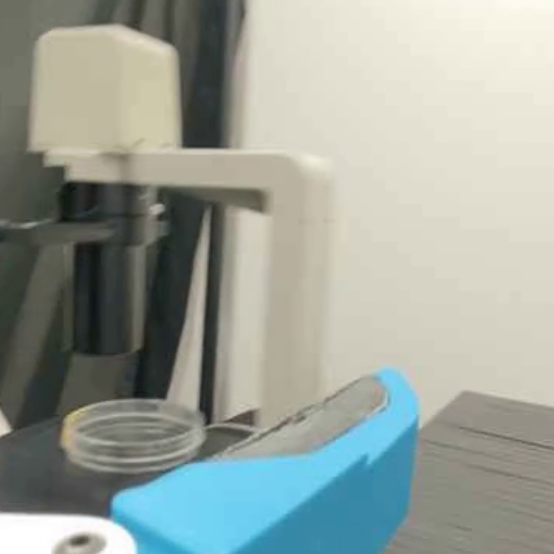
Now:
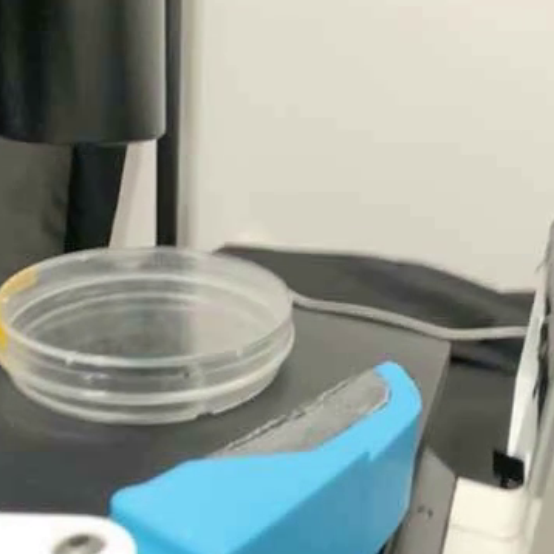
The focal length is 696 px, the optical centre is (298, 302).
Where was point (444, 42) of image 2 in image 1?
[399, 315]
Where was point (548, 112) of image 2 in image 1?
[475, 365]
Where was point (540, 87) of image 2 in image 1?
[468, 347]
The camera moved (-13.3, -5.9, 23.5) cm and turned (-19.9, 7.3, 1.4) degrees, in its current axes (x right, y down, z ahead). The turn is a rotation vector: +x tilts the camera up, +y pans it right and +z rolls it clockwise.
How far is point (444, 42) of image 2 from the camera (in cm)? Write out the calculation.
In image 1: (399, 315)
Lens distortion: small
With the camera's turn undone = (399, 315) rotated by (19.9, -7.3, -1.4) degrees = (309, 64)
Shift in x = 309 - 444 = -135 px
Pixels from centre = 309 - 298 = 11 px
Depth = (focal length · move right - pixels from centre · move ahead) / shift = (696 · (-13.3) - 11 · 23.5) / (-135) = (-9256.8 - 258.5) / (-135) = -9515.3 / (-135) = 70.5 cm
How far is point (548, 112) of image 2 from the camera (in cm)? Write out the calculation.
In image 1: (475, 365)
Lens distortion: small
With the camera's turn undone = (475, 365) rotated by (19.9, -7.3, -1.4) degrees = (385, 117)
Shift in x = 385 - 548 = -163 px
Pixels from centre = 385 - 298 = 87 px
Depth = (focal length · move right - pixels from centre · move ahead) / shift = (696 · (-13.3) - 87 · 23.5) / (-163) = (-9256.8 - 2044.5) / (-163) = -11301.3 / (-163) = 69.3 cm
